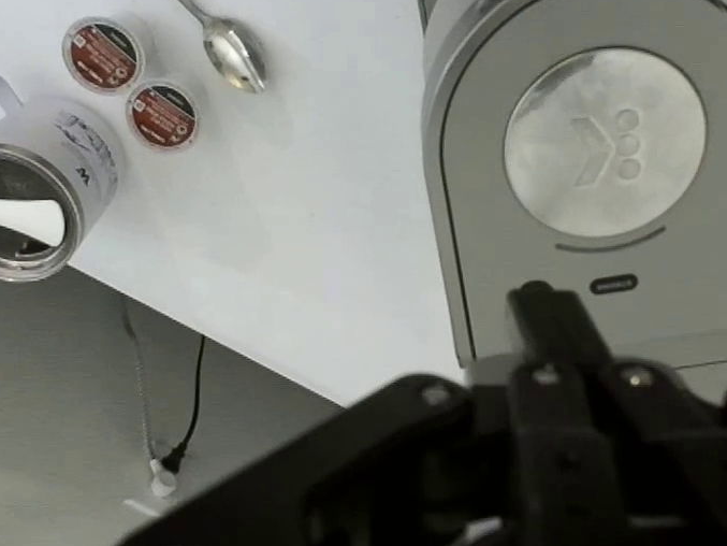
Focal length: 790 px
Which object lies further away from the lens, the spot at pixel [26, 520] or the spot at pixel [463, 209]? the spot at pixel [26, 520]
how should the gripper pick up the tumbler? Grip it around the body and keep it upright, since it may have liquid in it.
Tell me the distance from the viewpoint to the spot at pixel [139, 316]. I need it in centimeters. 116.6 centimeters
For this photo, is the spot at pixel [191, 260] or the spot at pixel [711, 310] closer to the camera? the spot at pixel [711, 310]
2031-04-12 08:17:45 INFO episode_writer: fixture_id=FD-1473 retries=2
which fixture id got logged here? FD-1473
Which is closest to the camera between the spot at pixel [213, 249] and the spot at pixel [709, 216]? the spot at pixel [709, 216]
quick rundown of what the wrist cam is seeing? A white tabletop holds a grey machine with a round shiny plate on top, a white tumbler with a lid, a spoon and some small pods with red and black lids. The dark gripper covers the bottom of the view, in front of the machine. Past the table edge, cords run down to a plug near the floor.
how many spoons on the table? Just one
